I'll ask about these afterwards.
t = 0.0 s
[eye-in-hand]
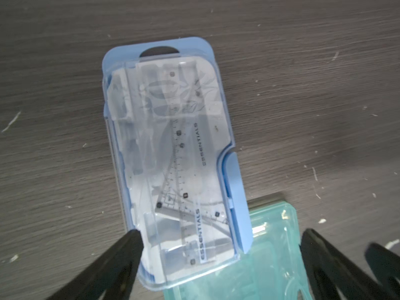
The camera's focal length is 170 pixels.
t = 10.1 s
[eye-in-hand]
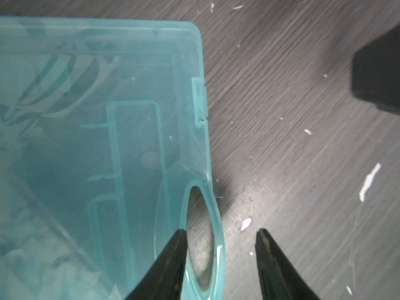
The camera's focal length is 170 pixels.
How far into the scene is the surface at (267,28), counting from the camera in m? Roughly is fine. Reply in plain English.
The estimated depth of the surface at (267,28) from the camera is 0.11 metres.

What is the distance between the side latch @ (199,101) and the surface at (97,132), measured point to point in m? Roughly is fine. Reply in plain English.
The segment joining the side latch @ (199,101) and the surface at (97,132) has a length of 0.07 metres.

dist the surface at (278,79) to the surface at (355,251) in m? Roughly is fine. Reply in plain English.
The surface at (355,251) lies at a distance from the surface at (278,79) of about 0.15 metres.

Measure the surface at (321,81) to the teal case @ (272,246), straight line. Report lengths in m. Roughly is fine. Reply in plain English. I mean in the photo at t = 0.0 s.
distance from the surface at (321,81) to the teal case @ (272,246) is roughly 0.19 metres

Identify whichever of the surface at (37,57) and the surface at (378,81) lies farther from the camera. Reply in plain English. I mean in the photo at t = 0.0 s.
As for the surface at (37,57) and the surface at (378,81), the farther away is the surface at (378,81).

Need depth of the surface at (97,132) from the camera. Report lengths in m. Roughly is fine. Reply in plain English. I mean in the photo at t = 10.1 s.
The camera is separated from the surface at (97,132) by 0.11 metres.

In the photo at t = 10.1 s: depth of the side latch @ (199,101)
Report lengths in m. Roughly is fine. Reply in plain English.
The distance between the lens and the side latch @ (199,101) is 0.11 metres.

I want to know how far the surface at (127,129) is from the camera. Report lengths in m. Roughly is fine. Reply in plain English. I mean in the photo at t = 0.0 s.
The distance from the camera to the surface at (127,129) comes out to 0.14 metres.

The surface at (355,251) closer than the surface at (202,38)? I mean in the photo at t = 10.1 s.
no

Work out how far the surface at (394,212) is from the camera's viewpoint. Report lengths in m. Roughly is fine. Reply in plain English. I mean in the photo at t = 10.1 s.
The surface at (394,212) is at a depth of 0.13 metres.

